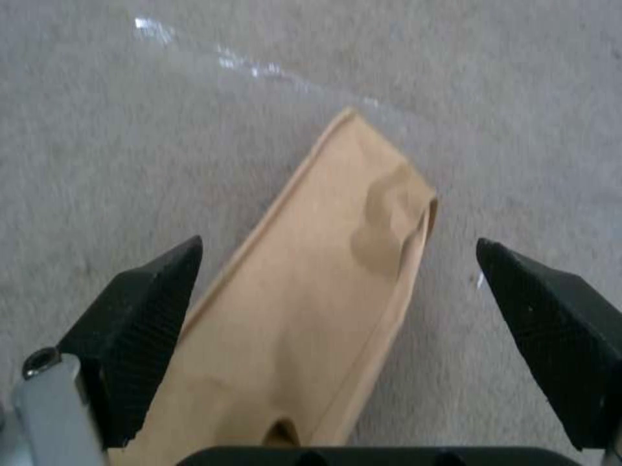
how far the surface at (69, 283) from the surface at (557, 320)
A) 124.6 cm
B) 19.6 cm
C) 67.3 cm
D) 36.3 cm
B
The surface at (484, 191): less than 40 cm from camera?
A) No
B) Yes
B
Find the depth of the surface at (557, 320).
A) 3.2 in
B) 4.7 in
A
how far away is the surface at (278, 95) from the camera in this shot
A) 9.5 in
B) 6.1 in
A
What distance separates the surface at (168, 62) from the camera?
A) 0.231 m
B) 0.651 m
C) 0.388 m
A
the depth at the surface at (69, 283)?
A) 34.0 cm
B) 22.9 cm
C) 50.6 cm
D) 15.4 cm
D
